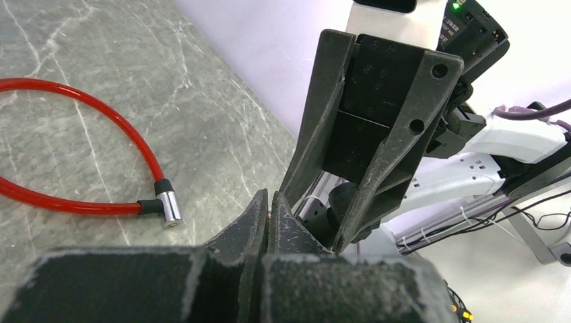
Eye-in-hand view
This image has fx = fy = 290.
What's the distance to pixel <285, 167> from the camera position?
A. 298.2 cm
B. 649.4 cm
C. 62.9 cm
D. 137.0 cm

C

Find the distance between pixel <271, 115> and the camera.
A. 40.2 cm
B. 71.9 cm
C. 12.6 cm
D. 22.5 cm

B

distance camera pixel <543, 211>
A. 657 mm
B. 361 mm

A

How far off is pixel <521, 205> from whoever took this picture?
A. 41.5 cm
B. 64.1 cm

B

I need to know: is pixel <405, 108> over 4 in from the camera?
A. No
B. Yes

B

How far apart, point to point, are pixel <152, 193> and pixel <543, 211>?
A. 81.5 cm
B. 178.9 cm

A

